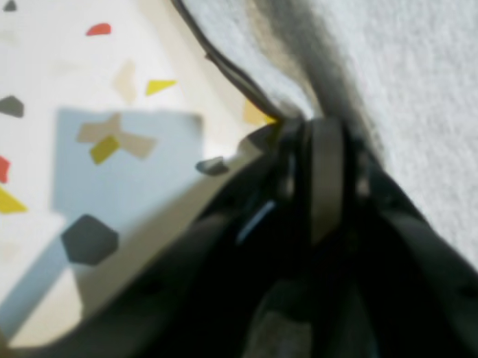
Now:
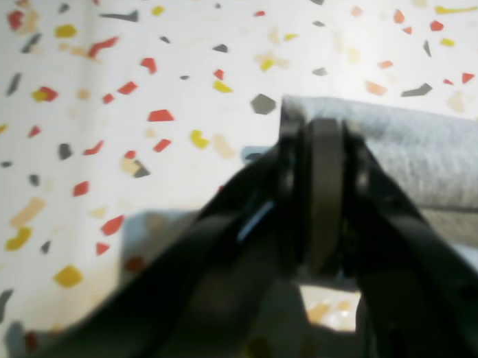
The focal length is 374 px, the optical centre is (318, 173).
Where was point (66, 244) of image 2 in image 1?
out of view
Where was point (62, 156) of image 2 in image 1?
out of view
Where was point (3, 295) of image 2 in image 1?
out of view
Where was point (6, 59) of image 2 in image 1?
out of view
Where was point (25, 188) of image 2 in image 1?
out of view
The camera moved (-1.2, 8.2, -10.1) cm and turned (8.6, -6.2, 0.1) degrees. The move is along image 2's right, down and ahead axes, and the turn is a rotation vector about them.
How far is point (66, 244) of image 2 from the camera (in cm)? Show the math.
Same point in image 1: out of view, so can't triangulate
Depth by eye ≈ 16.7 cm
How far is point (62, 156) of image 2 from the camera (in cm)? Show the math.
Same point in image 1: out of view, so can't triangulate
Depth by eye ≈ 18.3 cm
